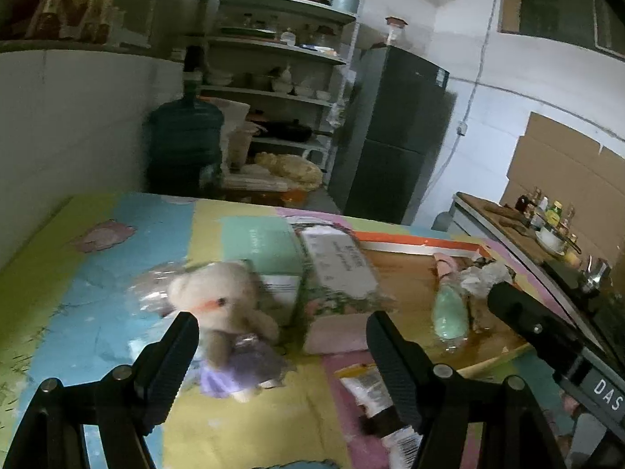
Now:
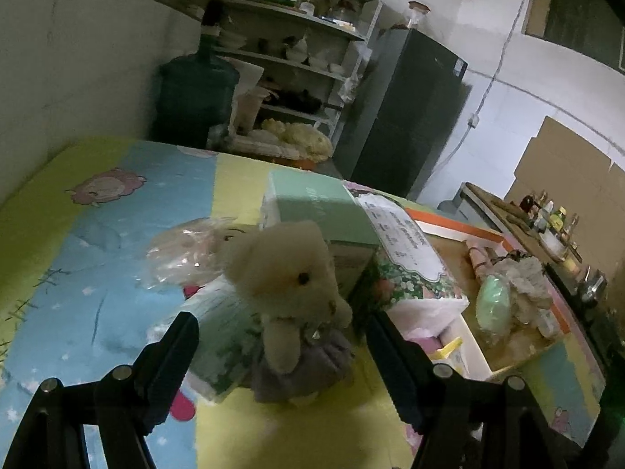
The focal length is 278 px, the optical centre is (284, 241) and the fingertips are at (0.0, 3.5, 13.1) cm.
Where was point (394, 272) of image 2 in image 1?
[319, 293]
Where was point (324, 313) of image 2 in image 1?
[240, 326]
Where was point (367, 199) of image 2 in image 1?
[312, 231]
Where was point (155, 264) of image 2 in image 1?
[136, 298]
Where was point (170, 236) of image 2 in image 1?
[147, 275]
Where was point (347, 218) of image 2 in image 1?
[280, 252]
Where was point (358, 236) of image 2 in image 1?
[287, 266]
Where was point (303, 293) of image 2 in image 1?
[222, 312]
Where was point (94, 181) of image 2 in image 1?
[92, 232]
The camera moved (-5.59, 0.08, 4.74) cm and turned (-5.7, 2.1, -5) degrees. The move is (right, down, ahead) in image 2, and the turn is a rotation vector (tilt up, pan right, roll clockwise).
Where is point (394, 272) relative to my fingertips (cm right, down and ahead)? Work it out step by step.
Match in image 1: (319, 293)
Lens distortion: small
Corrected for the turn = (319, 293) rotated by (5.7, -2.1, 5) degrees = (305, 267)
Disparity in x = 305 - 394 = -89 px
Pixels from centre = 305 - 284 = 21 px
Depth = (focal length * move right - pixels from centre * move ahead) / disparity = (278 * (-5.59) - 21 * 4.74) / (-89) = (-1554.02 - 99.54) / (-89) = -1653.56 / (-89) = 18.6 cm
Right of the camera ~ 7.8 cm
Down from the camera ~ 2.2 cm
Offset = (right, down, depth) - fingertips = (7.8, 2.2, 18.6) - (0.0, 3.5, 13.1) = (7.8, -1.3, 5.5) cm
Between the fingers? no
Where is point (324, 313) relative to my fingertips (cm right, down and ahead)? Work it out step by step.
Match in image 1: (240, 326)
Lens distortion: small
Corrected for the turn = (240, 326) rotated by (5.7, -2.1, 5) degrees = (225, 293)
Disparity in x = 225 - 324 = -99 px
Pixels from centre = 225 - 284 = -59 px
Depth = (focal length * move right - pixels from centre * move ahead) / disparity = (278 * (-5.59) - (-59) * 4.74) / (-99) = (-1554.02 - (-279.66)) / (-99) = -1274.36 / (-99) = 12.9 cm
Right of the camera = (x - centre x) * depth / focal length = (324 - 284) * 12.9 / 278 = 1.9 cm
Down from the camera = (y - centre y) * depth / focal length = (313 - 241) * 12.9 / 278 = 3.3 cm
Offset = (right, down, depth) - fingertips = (1.9, 3.3, 12.9) - (0.0, 3.5, 13.1) = (1.9, -0.2, -0.2) cm
Between the fingers? yes
